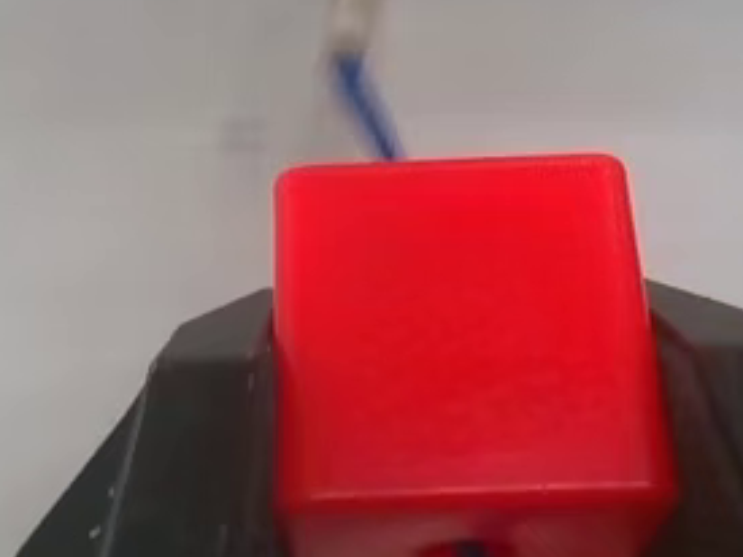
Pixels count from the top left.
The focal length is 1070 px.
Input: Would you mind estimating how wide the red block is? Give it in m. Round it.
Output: 0.03 m
